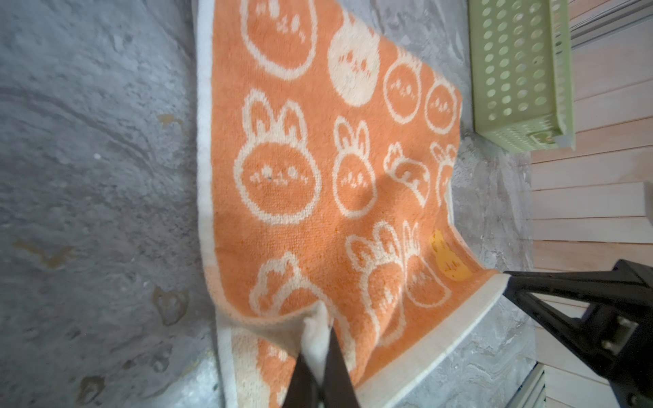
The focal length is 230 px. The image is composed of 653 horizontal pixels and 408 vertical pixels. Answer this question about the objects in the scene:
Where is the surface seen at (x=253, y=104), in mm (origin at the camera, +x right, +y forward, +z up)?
(-34, 118, 51)

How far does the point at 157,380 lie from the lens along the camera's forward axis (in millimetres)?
94

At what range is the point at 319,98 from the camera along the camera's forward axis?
0.143 meters

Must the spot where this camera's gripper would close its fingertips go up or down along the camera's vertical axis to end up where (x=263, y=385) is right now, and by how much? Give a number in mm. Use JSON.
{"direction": "down", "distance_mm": 30}

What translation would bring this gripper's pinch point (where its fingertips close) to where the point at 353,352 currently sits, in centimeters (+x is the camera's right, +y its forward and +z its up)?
(1.7, 1.7, -1.4)

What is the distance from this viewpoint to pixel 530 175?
60.0 cm

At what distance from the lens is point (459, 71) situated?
11.90 inches

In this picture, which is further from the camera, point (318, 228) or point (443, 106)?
point (443, 106)

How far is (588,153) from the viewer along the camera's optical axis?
1.731 feet

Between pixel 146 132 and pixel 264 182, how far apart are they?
0.171 feet

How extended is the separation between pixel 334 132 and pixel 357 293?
0.094 meters

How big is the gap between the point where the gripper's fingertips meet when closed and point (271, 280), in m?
0.036

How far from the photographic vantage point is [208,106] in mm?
105

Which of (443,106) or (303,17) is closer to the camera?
(303,17)

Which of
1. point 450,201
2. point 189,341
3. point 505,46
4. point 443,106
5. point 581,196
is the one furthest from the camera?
point 581,196

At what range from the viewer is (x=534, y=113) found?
10.71 inches

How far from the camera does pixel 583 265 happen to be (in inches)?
20.48

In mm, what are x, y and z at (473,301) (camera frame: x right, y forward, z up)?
(113, 168, -63)

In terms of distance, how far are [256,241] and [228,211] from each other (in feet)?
0.062

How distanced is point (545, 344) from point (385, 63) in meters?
0.750

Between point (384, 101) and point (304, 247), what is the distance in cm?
12.5

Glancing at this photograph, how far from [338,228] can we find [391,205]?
4.5 centimetres

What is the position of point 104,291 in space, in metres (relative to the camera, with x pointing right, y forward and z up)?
(-0.081, 0.086, -0.029)

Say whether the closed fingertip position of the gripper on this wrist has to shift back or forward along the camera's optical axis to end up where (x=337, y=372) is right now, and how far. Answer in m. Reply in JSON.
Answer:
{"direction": "back", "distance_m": 0.025}

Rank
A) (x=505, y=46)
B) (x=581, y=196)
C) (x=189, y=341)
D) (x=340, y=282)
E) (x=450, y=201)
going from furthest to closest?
(x=581, y=196) > (x=505, y=46) > (x=450, y=201) > (x=340, y=282) > (x=189, y=341)

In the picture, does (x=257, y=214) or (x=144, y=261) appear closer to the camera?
(x=144, y=261)

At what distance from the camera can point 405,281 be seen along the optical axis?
0.526 ft
